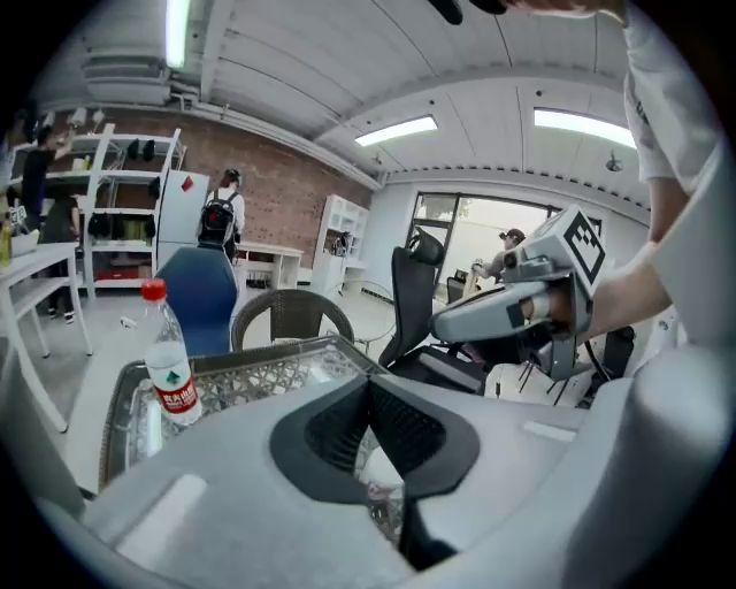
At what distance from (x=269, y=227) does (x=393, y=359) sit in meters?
3.05

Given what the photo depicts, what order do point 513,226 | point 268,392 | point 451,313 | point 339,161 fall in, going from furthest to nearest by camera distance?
point 339,161
point 513,226
point 268,392
point 451,313

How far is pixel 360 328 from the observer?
2.51 meters

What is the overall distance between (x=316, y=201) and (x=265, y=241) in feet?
4.18

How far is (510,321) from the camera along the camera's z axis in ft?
0.34

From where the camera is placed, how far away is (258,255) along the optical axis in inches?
103.84

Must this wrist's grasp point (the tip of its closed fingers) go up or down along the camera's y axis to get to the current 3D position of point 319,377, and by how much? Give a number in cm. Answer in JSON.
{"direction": "down", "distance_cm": 16.4}

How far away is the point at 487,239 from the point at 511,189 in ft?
3.19

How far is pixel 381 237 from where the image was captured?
3904 millimetres

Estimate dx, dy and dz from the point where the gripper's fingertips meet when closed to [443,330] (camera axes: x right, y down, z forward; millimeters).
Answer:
(54, -21, 19)

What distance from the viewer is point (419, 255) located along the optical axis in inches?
32.67

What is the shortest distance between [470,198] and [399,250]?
10.579 feet

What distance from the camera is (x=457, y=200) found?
294.1 centimetres

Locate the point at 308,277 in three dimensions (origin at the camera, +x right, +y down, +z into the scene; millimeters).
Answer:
(-1226, -268, 3610)

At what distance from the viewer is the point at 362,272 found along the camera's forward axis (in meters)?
4.24

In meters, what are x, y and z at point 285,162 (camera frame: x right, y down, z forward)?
(-1.400, -2.244, 2.460)

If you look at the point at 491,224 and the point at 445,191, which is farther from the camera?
the point at 445,191

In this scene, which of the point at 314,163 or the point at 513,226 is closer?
the point at 513,226

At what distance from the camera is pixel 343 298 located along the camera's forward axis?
355.5 cm

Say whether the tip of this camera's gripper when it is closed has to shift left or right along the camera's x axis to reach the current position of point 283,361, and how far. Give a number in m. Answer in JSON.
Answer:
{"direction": "left", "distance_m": 0.222}

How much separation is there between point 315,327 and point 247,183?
9.286 ft

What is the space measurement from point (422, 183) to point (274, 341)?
3.86 m

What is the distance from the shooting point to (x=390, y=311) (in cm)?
339.9

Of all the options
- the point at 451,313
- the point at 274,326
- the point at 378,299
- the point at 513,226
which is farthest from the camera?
the point at 378,299

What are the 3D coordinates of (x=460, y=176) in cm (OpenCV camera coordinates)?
(171.1, -205.0, 253.8)

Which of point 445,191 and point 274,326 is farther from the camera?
point 445,191

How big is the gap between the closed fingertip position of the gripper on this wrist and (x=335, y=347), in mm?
442
